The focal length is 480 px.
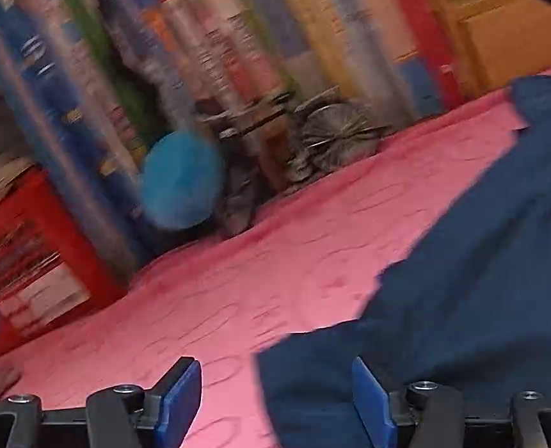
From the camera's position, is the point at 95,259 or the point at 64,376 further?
the point at 95,259

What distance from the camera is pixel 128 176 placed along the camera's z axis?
1.273 feet

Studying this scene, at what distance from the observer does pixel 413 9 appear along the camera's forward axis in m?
0.364

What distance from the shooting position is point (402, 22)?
38.1 cm

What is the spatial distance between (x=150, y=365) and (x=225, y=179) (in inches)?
6.48

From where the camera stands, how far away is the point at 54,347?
0.378 metres

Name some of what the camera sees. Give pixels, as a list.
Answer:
- navy-and-white garment (505, 249)

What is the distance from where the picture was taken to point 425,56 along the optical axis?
384 millimetres

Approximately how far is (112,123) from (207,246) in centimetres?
12.8

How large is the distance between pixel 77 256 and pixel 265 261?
0.176m

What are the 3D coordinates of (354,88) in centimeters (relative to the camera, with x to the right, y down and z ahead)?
(7.0, -12.3, 41.6)

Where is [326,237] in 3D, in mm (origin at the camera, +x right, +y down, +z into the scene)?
(34, 9, 318)

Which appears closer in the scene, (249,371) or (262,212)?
(249,371)

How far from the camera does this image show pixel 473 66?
1.218ft

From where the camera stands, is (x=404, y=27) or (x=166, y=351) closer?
(x=166, y=351)

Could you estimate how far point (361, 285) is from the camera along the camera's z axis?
0.842 feet

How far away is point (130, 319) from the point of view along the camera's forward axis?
350mm

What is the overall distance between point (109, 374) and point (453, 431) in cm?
27.0
